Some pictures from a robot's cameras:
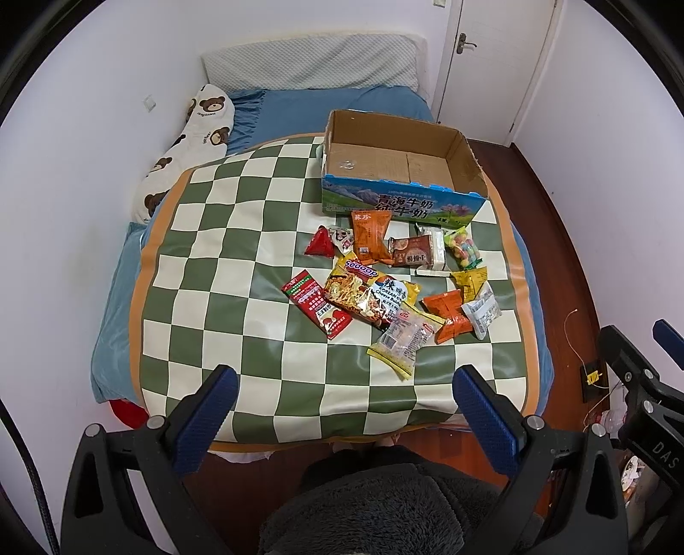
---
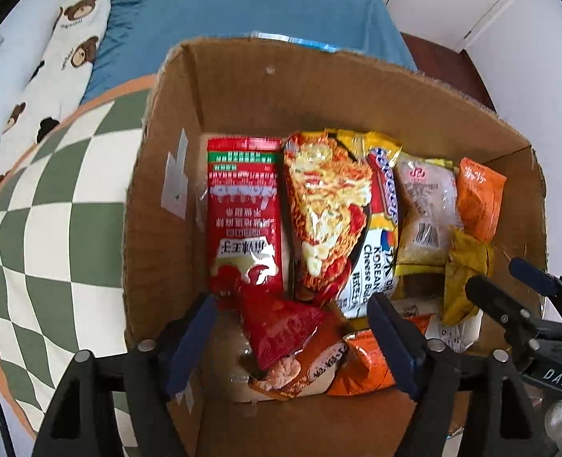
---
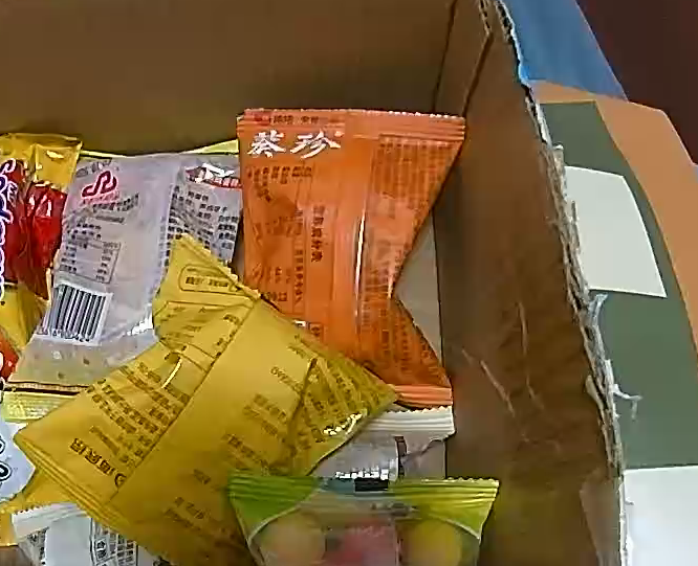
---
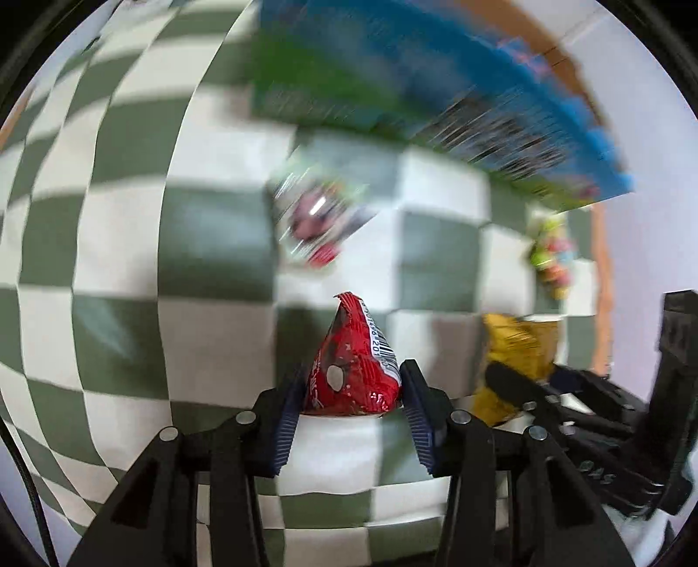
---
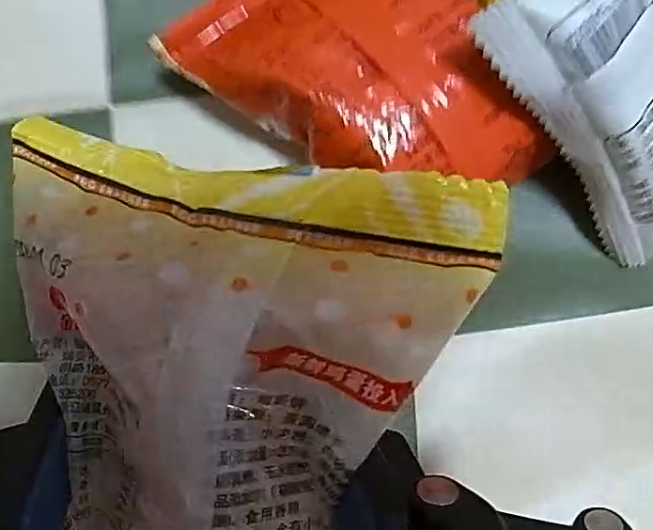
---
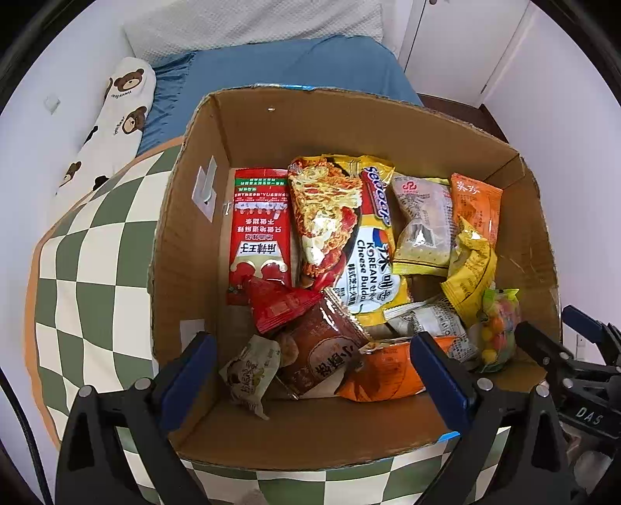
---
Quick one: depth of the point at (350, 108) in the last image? roughly 156 millimeters
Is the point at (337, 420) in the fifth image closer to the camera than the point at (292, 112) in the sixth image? yes
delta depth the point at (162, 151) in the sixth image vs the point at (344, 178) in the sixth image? roughly 69 millimeters
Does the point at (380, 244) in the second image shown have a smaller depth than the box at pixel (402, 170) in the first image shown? yes
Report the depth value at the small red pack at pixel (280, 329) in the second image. roughly 137 millimeters
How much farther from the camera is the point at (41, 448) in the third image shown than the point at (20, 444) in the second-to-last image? 73 millimeters
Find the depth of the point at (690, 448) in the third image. roughly 210 millimeters
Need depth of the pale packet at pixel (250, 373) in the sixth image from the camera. roughly 156 millimeters
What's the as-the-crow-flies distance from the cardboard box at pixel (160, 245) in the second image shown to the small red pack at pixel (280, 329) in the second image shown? roughly 82 millimeters
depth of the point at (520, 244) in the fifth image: roughly 135 millimeters
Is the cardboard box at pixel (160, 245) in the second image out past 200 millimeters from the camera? no
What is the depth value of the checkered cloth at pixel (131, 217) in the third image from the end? roughly 147 millimeters
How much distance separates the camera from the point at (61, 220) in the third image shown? roughly 224 millimeters
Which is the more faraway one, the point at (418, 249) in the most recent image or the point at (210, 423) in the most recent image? the point at (418, 249) in the most recent image
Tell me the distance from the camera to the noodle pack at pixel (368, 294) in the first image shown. roughly 458 millimeters
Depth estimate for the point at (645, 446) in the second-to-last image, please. roughly 137 millimeters
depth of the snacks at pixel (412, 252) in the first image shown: roughly 492 millimeters
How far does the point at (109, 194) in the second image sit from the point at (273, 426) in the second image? roughly 228 millimeters
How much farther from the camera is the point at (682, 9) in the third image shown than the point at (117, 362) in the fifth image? 1293 millimeters
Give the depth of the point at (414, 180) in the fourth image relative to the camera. roughly 199 millimeters
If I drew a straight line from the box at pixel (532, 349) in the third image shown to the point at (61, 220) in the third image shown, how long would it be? roughly 171 millimeters
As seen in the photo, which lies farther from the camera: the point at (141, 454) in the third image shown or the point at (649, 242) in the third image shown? the point at (649, 242) in the third image shown
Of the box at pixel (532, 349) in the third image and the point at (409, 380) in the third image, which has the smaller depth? the box at pixel (532, 349) in the third image
